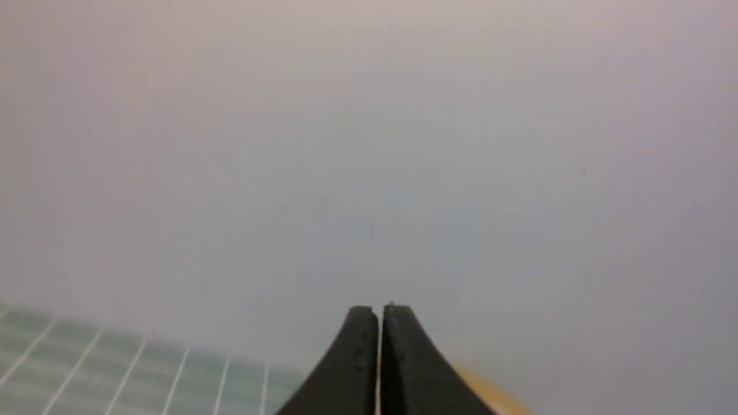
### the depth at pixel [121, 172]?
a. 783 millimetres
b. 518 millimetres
b

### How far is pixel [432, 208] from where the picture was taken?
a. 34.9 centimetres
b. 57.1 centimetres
b

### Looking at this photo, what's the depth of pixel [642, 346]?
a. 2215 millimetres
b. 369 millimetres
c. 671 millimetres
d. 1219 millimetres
c

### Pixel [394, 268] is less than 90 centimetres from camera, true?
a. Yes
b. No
a

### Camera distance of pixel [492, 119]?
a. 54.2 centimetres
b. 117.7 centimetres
a

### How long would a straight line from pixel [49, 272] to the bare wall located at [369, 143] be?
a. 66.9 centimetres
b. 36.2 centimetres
b

